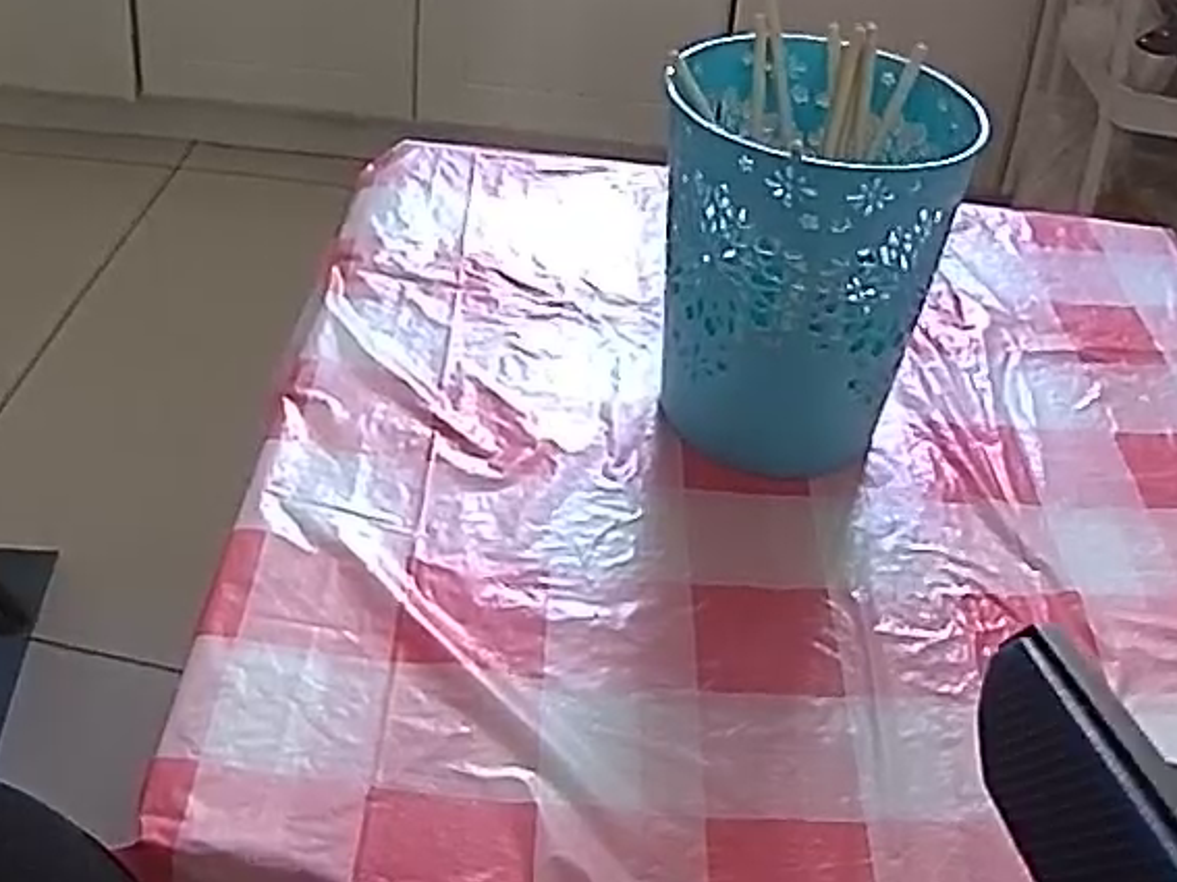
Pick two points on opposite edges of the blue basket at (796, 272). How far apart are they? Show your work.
Real size: about 10.6 cm
Edges: (670, 242), (928, 284)
Size in the image = sqrt((928 - 670)^2 + (284 - 242)^2) = 261 px
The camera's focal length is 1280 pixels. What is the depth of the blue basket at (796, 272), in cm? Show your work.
Depth = focal length * real size / size in the image = 1280 * 10.6 / 261 = 52.0 cm
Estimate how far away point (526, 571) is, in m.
0.483
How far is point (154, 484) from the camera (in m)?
1.144
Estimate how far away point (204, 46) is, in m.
1.582
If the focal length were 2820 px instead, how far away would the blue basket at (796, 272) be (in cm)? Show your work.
Depth = focal length * real size / size in the image = 2820 * 10.6 / 261 = 114.5 cm
